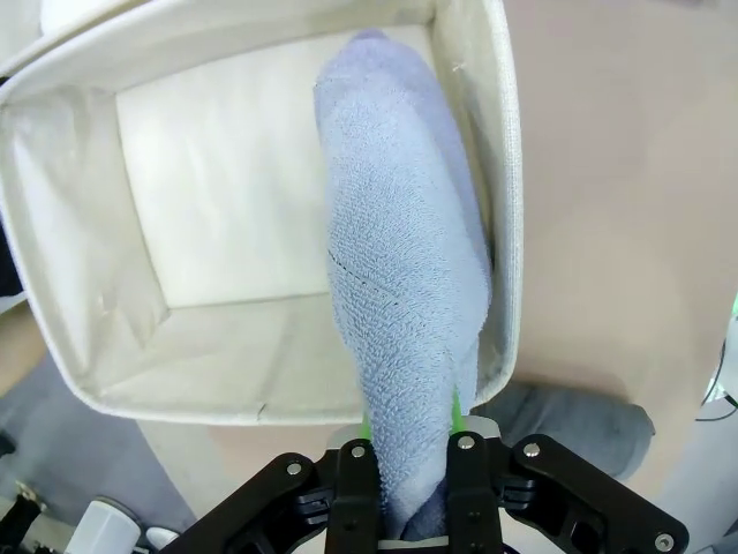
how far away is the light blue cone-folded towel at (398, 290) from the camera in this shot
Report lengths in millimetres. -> I'd say 126 mm.
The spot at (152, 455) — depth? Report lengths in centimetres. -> It's roughly 176.9 cm from the lens.
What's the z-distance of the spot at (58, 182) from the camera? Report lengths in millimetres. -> The spot at (58, 182) sits about 221 mm away.
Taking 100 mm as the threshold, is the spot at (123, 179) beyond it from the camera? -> Yes
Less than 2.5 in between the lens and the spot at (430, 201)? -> No
